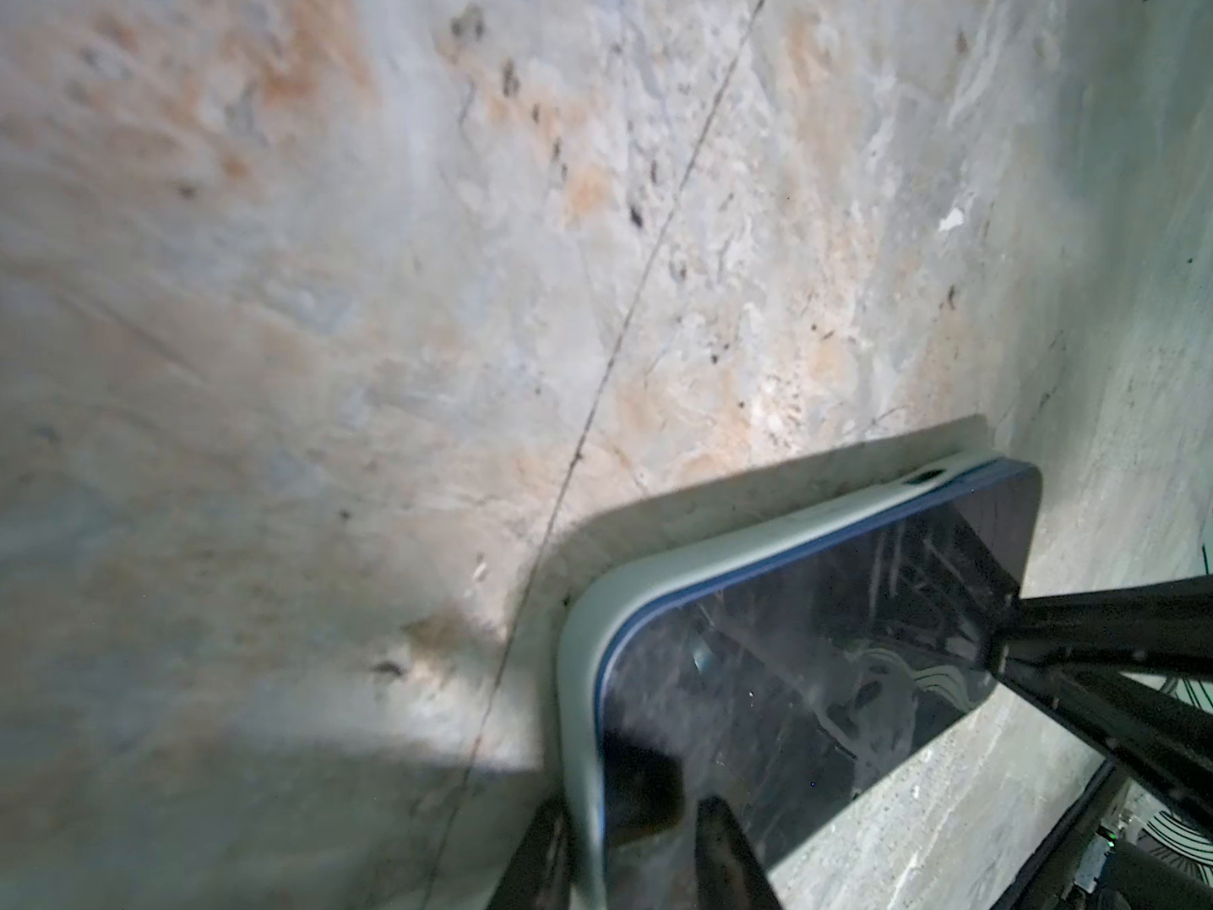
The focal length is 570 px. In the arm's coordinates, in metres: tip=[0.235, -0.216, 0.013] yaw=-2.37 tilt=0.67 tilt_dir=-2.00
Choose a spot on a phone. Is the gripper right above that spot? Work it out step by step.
Phone: pixel (769, 658)
Where the gripper would land: (625, 828)
Offset right in the image ≈ 0.027 m
Offset up in the image ≈ 0.022 m
Image right, in the arm's axes = (cos(yaw), sin(yaw)) = (cos(-2.37), sin(-2.37)) = (-0.717, -0.697)
Image up, in the arm's axes = (-sin(yaw), cos(yaw)) = (0.697, -0.717)
Move = offset right × image right + offset up × image up = 0.027 × (-0.717, -0.697) + 0.022 × (0.697, -0.717) = (-0.004, -0.035) m
Target = tip + move = (0.235, -0.216) + (-0.004, -0.035) = (0.231, -0.251) m
Distance to move = √((-0.004)² + (-0.035)²) = 0.035 m
Lined up (within 0.02 m)? 0.035 ≥ 0.02, so no
